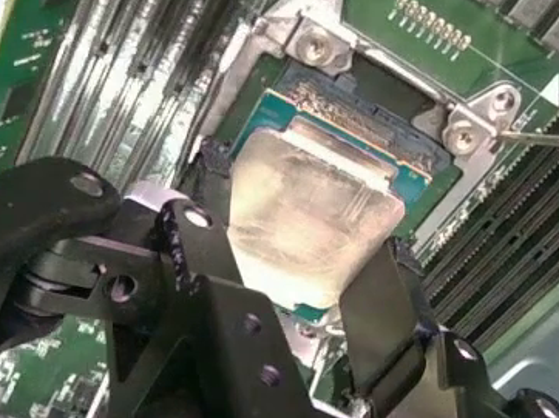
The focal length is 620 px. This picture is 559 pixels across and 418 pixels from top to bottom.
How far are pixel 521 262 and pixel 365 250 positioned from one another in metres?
0.06

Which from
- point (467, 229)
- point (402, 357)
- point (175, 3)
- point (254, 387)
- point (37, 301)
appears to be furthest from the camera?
point (467, 229)

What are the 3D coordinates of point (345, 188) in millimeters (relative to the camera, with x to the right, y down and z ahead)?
(15, -4, 143)

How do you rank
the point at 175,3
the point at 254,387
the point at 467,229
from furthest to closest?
the point at 467,229 → the point at 175,3 → the point at 254,387

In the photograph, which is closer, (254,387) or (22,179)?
(254,387)

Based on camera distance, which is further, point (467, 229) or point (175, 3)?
point (467, 229)

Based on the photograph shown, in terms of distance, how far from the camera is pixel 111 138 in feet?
0.55

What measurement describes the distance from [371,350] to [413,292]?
16 millimetres

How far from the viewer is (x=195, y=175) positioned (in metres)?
0.14

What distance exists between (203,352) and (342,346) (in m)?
0.13

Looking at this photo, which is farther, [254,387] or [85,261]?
[85,261]

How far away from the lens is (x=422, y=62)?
15.9 cm

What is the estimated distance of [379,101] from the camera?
0.536 feet

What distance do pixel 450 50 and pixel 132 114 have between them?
0.08 m

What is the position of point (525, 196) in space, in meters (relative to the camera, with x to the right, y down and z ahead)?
(0.070, -0.003, 0.177)

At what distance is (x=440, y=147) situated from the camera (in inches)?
6.59

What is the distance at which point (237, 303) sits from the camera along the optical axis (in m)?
0.09

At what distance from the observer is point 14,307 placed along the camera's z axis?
94mm

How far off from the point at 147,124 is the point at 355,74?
0.06m

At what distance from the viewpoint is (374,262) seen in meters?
0.15

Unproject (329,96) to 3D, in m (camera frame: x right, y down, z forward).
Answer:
(0.013, -0.029, 0.160)

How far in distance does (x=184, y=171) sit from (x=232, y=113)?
0.02 meters

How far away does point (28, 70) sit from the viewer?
0.14 meters
